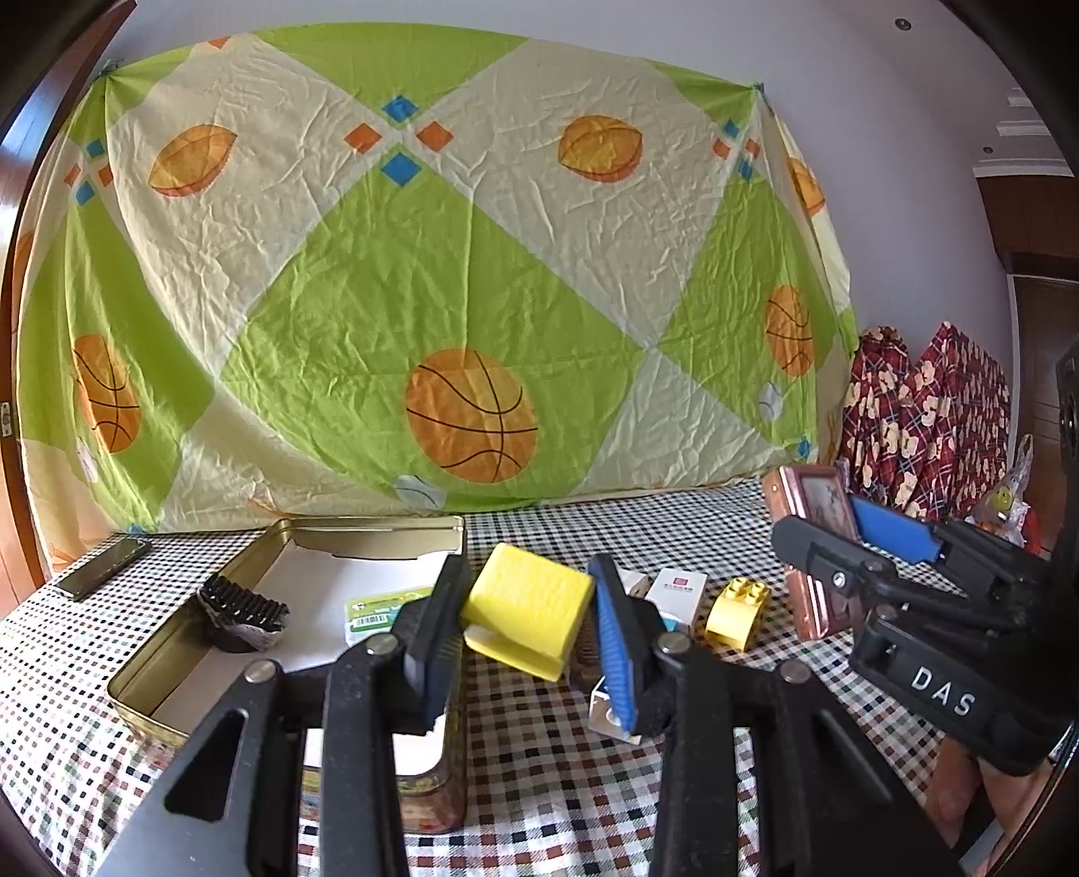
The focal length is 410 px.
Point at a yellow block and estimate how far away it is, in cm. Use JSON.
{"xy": [530, 608], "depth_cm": 9.8}
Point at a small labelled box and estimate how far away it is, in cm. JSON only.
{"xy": [378, 608], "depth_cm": 25.8}
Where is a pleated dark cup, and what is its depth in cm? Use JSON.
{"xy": [240, 611], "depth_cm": 21.5}
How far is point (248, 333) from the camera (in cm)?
37.3
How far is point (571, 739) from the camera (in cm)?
18.4
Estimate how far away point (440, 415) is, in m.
0.459
